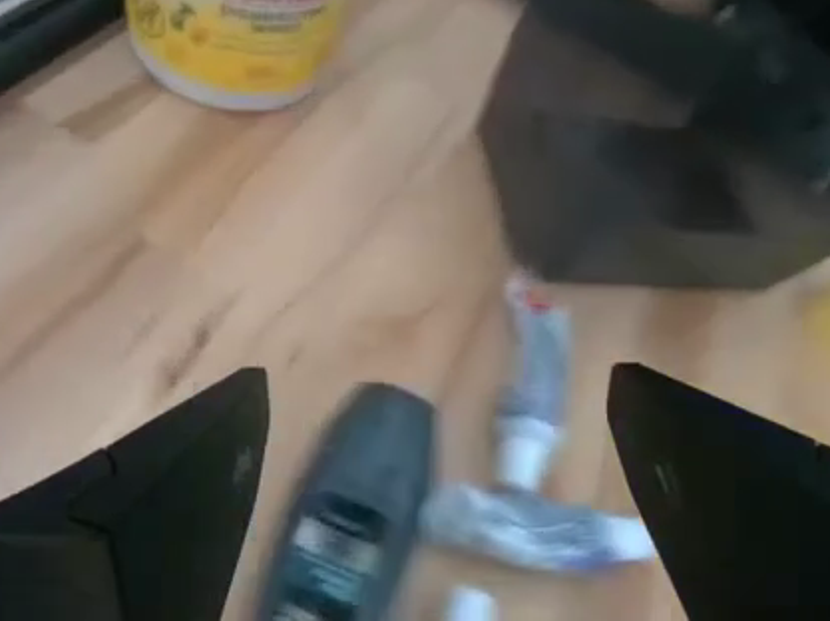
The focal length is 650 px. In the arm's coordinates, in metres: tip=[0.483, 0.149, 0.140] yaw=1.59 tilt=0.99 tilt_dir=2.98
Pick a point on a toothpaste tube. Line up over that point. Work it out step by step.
Toothpaste tube: pixel (532, 403)
Spot straight below the gripper: (325, 537)
Error right in the picture: about 0.092 m
Error up in the picture: about 0.066 m
Picture right, in the arm's axes = (cos(yaw), sin(yaw)) = (cos(1.59), sin(1.59)) = (-0.019, 1.000)
Picture up, in the arm's axes = (-sin(yaw), cos(yaw)) = (-1.000, -0.019)
Move = error right * picture right + error up * picture up = 0.092 * (-0.019, 1.000) + 0.066 * (-1.000, -0.019) = (-0.068, 0.091) m
New position = tip + move = (0.483, 0.149) + (-0.068, 0.091) = (0.415, 0.240) m
Length of the move = sqrt((-0.068)^2 + 0.091^2) = 0.114 m
Lined up already (within 0.02 m)? 0.114 >= 0.02, so no
